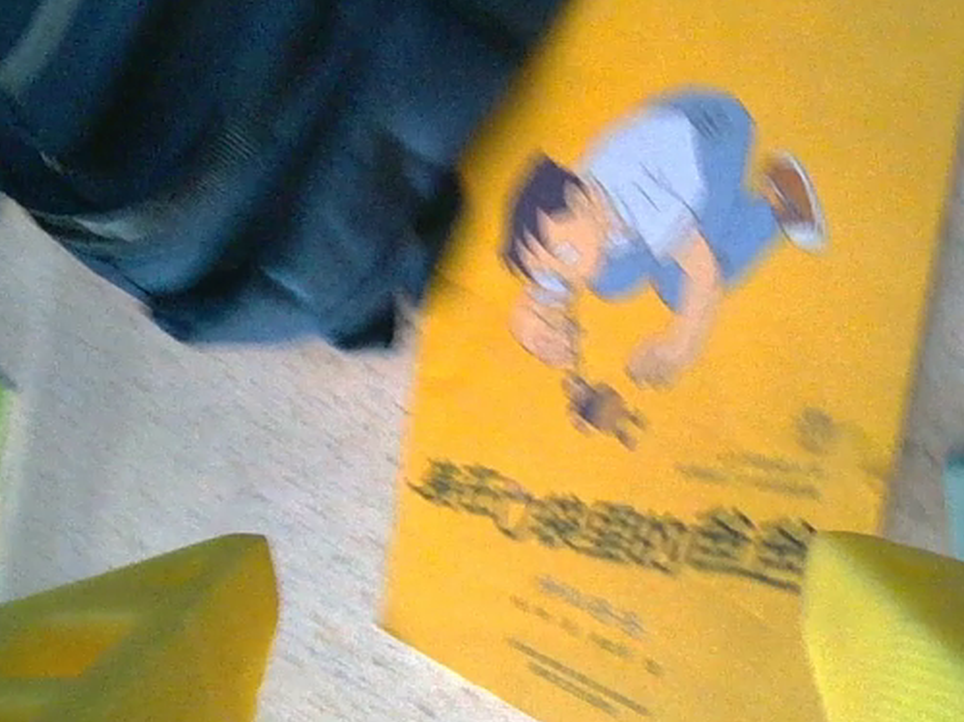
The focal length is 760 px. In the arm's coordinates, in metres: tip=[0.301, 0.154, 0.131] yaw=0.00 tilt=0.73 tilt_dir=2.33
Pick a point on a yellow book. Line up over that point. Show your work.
Yellow book: pixel (756, 381)
Where the gripper would land: (766, 448)
Gap right in the picture ≈ -0.002 m
Gap up in the picture ≈ 0.016 m
Picture right, in the arm's axes = (cos(yaw), sin(yaw)) = (cos(0.00), sin(0.00)) = (1.000, 0.000)
Picture up, in the arm's axes = (-sin(yaw), cos(yaw)) = (0.000, 1.000)
Move = gap right × picture right + gap up × picture up = -0.002 × (1.000, 0.000) + 0.016 × (0.000, 1.000) = (-0.002, 0.016) m
Goal = tip + move = (0.301, 0.154) + (-0.002, 0.016) = (0.299, 0.170) m
Length of the move = √((-0.002)² + 0.016²) = 0.016 m
Lined up before moving (within 0.02 m)? 0.016 < 0.02, so yes
